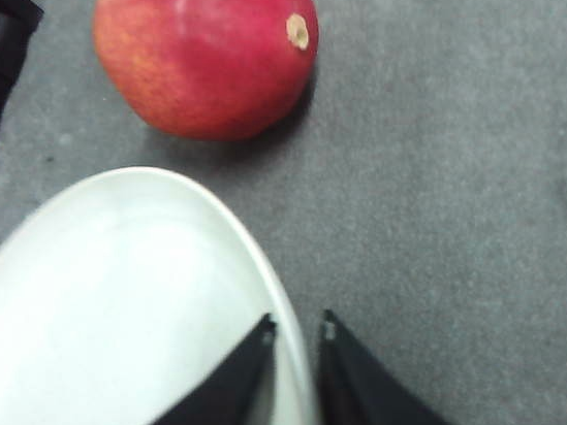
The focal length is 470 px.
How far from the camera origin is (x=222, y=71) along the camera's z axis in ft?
0.499

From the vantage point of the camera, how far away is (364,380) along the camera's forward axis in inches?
3.53

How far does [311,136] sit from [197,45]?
6.3 cm

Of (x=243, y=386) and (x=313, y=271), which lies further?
(x=313, y=271)

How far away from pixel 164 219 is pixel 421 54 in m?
0.118

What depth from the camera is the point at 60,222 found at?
196 millimetres

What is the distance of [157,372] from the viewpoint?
0.535 ft

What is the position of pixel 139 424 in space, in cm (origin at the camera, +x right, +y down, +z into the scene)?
(-4.9, 7.3, 16.2)

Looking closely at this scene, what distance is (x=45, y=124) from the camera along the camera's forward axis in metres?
0.273

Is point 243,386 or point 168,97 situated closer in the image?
point 243,386

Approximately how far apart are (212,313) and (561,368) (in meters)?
0.105

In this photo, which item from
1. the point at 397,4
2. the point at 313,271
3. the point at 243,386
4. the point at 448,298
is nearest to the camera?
the point at 243,386

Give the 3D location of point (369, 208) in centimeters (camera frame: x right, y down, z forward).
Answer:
(3.2, -0.1, 17.3)

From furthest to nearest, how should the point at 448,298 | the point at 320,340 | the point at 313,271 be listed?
1. the point at 313,271
2. the point at 448,298
3. the point at 320,340

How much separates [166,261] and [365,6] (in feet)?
0.450

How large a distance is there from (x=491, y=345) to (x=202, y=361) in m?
0.090

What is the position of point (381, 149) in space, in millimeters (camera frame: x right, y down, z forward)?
(38, -24, 179)

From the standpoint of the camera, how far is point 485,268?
150 mm

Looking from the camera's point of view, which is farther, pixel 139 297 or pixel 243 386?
pixel 139 297

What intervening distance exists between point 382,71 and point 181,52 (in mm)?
83

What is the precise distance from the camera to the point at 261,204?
0.634 feet

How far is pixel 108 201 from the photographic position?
0.582 feet

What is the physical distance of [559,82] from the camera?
0.159 meters
